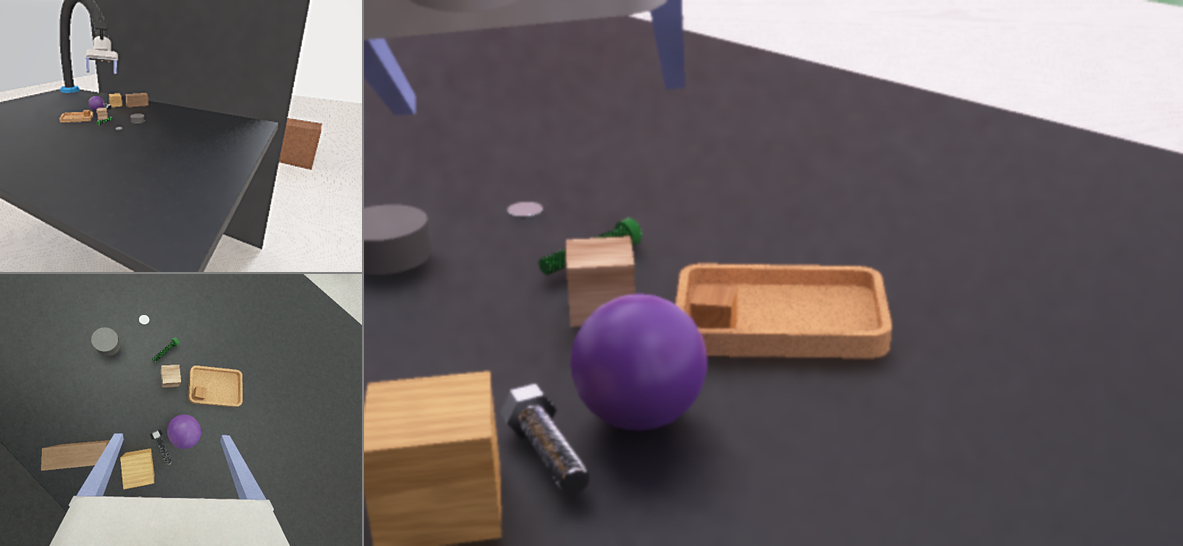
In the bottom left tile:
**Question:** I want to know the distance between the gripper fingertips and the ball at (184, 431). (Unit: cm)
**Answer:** Around 9.4 cm to the ball at (184, 431).

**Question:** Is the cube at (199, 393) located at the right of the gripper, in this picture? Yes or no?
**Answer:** yes

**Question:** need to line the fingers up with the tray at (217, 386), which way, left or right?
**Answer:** The answer is right.

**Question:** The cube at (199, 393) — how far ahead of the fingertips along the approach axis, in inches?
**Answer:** Close to 5.7 in.

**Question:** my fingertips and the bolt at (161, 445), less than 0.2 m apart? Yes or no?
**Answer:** yes

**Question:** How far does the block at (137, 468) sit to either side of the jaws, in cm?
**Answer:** 5.2 cm left, more or less.

